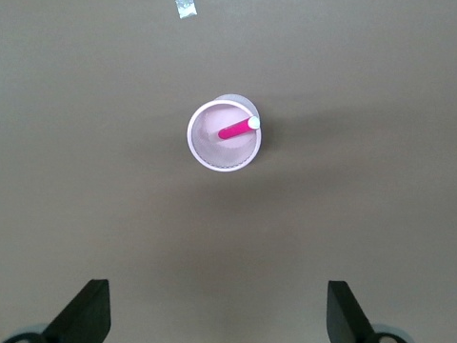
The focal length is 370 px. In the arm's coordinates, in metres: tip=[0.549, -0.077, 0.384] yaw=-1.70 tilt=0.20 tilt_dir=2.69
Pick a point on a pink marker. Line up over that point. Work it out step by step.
Pink marker: pixel (250, 124)
Going straight down, the gripper lands at: (253, 117)
Error right in the picture: about 0.001 m
Error up in the picture: about 0.013 m
Picture right, in the arm's axes = (cos(yaw), sin(yaw)) = (cos(-1.70), sin(-1.70)) = (-0.129, -0.992)
Picture up, in the arm's axes = (-sin(yaw), cos(yaw)) = (0.992, -0.129)
Move = error right * picture right + error up * picture up = 0.001 * (-0.129, -0.992) + 0.013 * (0.992, -0.129) = (0.013, -0.003) m
Target = tip + move = (0.549, -0.077) + (0.013, -0.003) = (0.562, -0.080) m
Distance to move = sqrt(0.013^2 + (-0.003)^2) = 0.013 m
Lined up already (within 0.02 m)? 0.013 < 0.02, so yes
